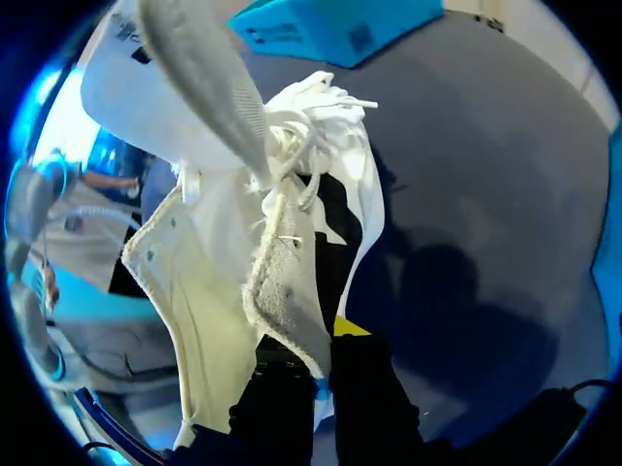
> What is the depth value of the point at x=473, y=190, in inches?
5.8 in.
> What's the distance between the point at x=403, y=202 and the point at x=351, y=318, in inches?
4.7 in.
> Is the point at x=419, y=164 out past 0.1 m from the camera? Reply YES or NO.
YES.
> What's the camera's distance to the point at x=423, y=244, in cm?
16.5 cm.
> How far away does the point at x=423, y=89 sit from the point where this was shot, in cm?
17.5 cm.
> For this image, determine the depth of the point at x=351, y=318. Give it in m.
0.184 m.
